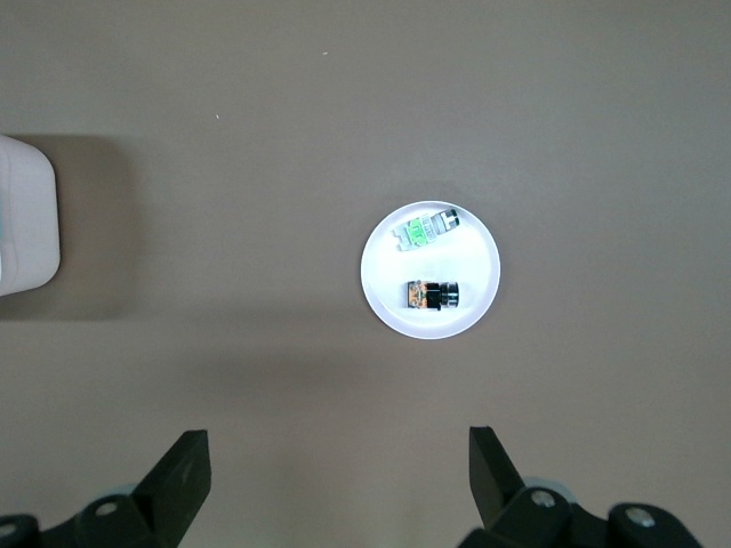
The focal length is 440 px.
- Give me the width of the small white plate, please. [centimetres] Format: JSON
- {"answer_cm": 18.4}
